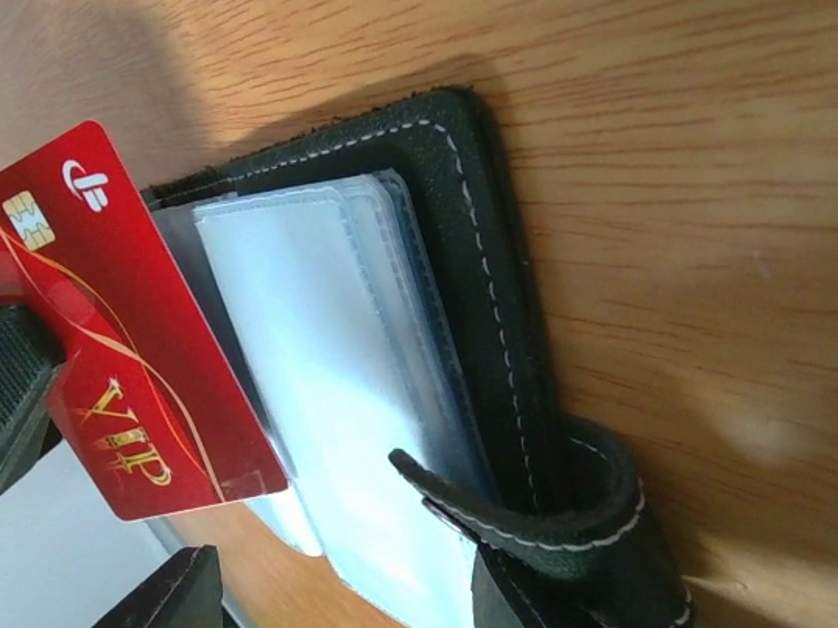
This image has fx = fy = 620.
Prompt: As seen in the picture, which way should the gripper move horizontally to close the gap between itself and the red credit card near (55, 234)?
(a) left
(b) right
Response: a

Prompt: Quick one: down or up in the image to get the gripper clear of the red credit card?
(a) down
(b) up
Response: a

